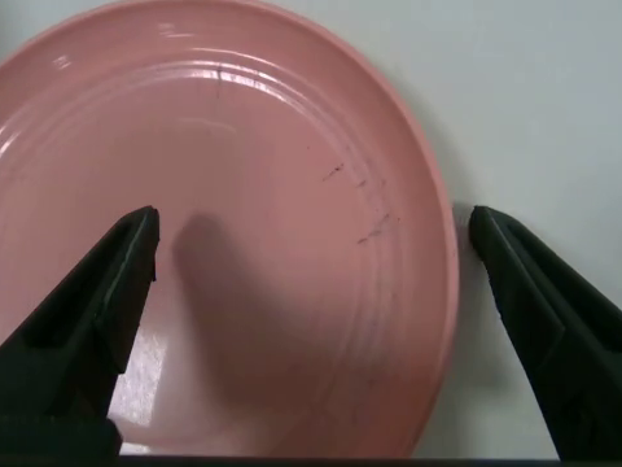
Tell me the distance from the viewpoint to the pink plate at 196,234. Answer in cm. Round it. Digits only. 14
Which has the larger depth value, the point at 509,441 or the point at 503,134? point at 503,134
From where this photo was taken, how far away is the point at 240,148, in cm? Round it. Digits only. 15
